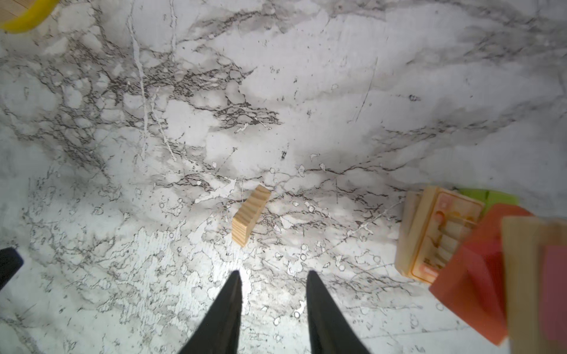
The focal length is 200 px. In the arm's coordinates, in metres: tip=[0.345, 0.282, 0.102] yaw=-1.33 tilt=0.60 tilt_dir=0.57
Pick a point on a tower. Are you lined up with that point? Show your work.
Tower: pixel (478, 260)
Going straight down, the gripper lands at: (293, 240)
Gap right in the picture ~ 0.093 m
Gap up in the picture ~ 0.011 m, ignoring height (the point only appears below the landing spot because of the viewpoint)
Picture right, in the arm's axes = (cos(yaw), sin(yaw)) = (cos(-1.33), sin(-1.33)) = (0.238, -0.971)
Picture up, in the arm's axes = (-sin(yaw), cos(yaw)) = (0.971, 0.238)
Move = gap right * picture right + gap up * picture up = 0.093 * (0.238, -0.971) + 0.011 * (0.971, 0.238) = (0.033, -0.088) m
New position = tip + move = (0.345, 0.282) + (0.033, -0.088) = (0.378, 0.194) m
Distance to move = sqrt(0.033**2 + (-0.088)**2) = 0.094 m
Lined up (within 0.02 m)? 0.094 >= 0.02, so no
